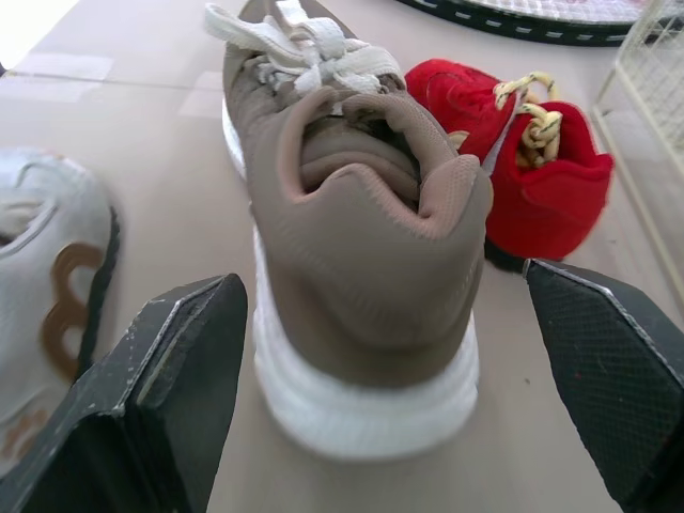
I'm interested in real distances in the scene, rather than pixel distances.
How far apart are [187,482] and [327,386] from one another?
58mm

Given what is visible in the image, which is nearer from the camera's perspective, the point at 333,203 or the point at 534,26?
the point at 333,203

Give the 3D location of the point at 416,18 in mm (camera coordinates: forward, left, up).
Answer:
(366, -60, 202)

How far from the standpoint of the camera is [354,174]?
84 millimetres

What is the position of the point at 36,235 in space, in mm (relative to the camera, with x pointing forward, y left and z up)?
(156, 116, 6)

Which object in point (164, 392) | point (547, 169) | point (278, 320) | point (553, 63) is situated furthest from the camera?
point (553, 63)

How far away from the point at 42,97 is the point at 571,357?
31.9cm

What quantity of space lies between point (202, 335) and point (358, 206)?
37mm

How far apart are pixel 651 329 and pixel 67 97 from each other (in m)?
0.319

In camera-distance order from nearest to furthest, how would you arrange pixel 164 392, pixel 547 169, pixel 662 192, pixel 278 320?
pixel 164 392, pixel 278 320, pixel 547 169, pixel 662 192

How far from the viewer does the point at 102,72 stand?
284 mm

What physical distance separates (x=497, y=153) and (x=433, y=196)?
0.370 ft

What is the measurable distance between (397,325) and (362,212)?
1.01 inches

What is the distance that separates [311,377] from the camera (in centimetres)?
11.9

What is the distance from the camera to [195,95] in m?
0.275

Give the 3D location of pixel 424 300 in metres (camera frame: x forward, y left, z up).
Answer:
(0.088, -0.016, -0.010)

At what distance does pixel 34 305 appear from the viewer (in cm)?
14.7

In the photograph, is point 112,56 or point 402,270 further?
point 112,56

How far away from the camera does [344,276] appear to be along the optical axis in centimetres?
8.6

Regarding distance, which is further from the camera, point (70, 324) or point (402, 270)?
point (70, 324)

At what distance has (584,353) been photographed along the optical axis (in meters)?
0.077

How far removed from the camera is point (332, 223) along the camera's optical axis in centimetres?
8.6

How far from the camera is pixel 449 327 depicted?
3.98 inches
